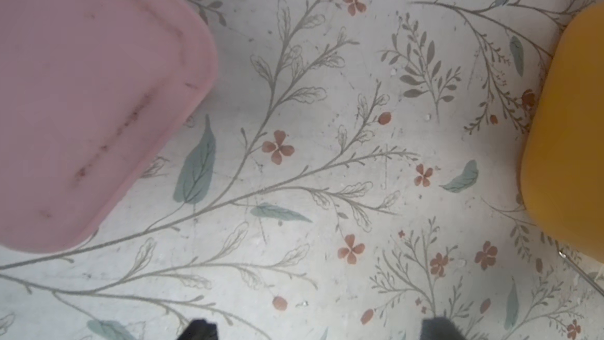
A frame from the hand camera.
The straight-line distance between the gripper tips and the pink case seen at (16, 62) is 110 mm.
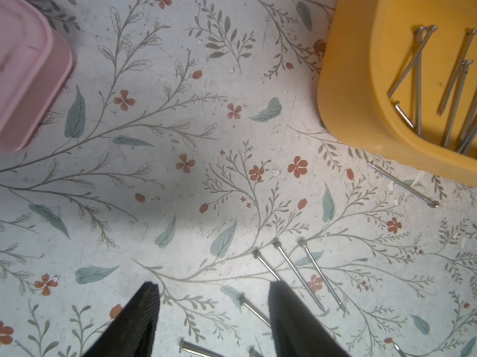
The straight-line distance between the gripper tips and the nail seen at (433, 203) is 217 mm.
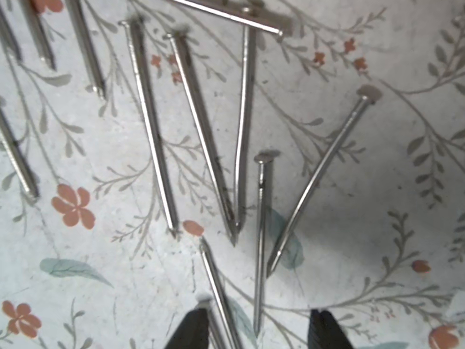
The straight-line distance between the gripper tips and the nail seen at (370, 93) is 77 mm.
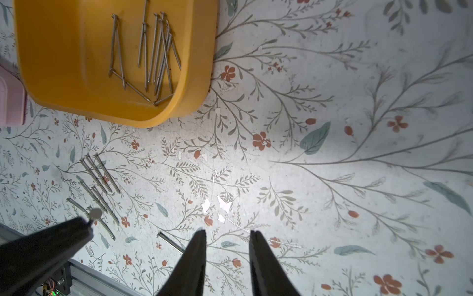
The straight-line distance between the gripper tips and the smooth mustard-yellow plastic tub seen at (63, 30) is 325 mm.
